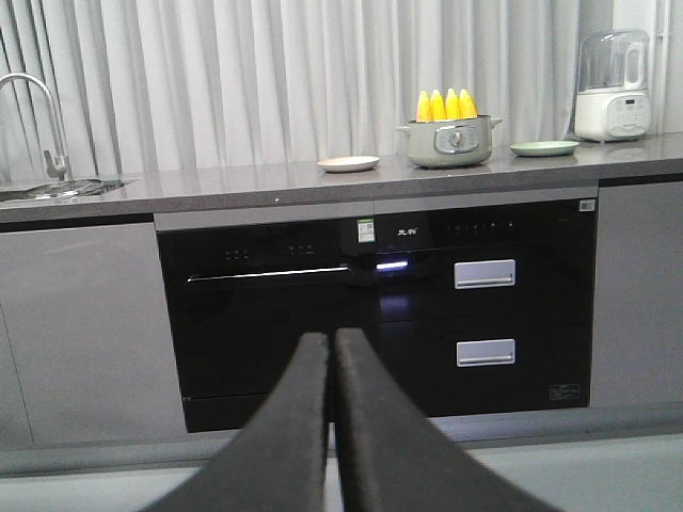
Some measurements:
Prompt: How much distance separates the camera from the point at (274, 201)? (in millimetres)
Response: 1392 mm.

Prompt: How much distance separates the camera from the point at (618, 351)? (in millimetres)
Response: 1497 mm.

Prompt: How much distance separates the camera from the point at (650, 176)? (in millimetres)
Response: 1370 mm.

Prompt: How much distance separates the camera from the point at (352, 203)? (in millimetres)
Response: 1395 mm.

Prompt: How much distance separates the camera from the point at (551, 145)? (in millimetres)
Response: 1620 mm.

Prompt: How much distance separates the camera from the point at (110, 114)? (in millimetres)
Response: 1996 mm.

